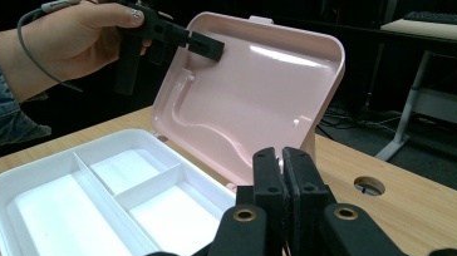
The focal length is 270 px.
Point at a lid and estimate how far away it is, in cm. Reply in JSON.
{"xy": [241, 104], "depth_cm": 29.6}
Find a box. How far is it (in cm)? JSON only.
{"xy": [112, 202], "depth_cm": 24.7}
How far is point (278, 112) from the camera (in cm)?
26.9
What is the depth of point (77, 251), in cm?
22.5
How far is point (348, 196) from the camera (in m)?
0.430
